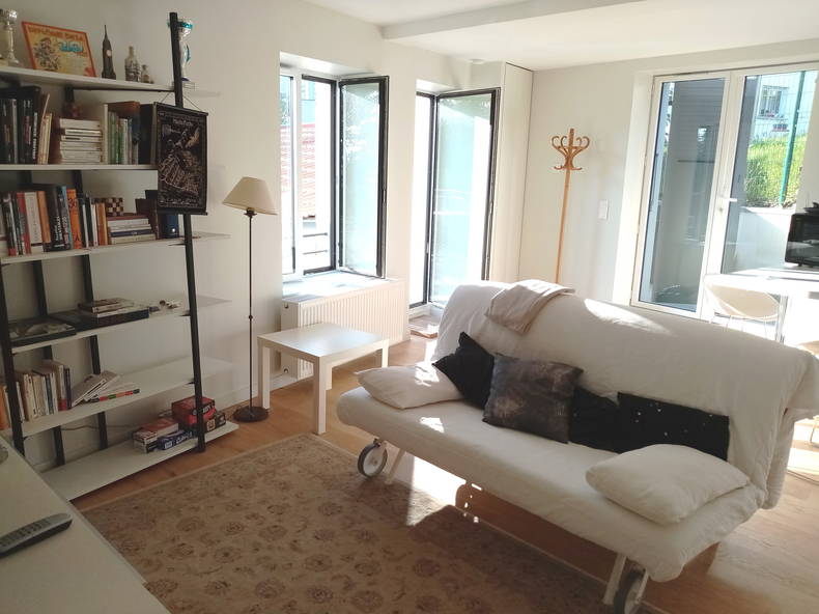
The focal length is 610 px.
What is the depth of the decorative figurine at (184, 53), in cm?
286.1
